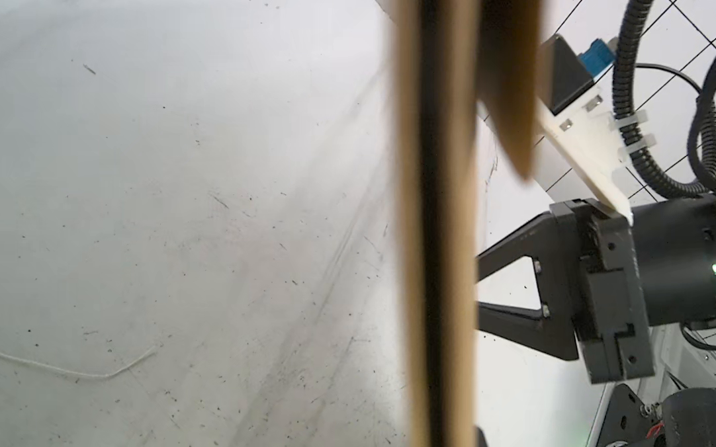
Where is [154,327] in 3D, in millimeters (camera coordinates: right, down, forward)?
(-126, 61, 319)

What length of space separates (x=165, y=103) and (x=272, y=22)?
176 mm

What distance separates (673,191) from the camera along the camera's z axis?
0.199 meters

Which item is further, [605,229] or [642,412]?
[642,412]

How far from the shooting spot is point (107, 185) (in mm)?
353

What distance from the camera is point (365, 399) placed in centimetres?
34.8

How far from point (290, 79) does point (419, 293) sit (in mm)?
446

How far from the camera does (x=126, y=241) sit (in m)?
0.339

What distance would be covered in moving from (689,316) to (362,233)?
284 mm

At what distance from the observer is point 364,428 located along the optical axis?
337 mm

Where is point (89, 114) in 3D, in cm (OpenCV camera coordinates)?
(-19.7, -7.9, 37.6)

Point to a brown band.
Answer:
(435, 141)

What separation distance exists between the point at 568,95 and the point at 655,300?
0.096m

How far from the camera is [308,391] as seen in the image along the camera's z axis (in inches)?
13.17

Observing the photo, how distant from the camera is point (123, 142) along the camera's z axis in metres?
0.375

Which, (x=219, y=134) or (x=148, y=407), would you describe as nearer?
(x=148, y=407)

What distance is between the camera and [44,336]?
0.296 metres

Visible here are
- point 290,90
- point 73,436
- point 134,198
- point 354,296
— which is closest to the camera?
point 73,436
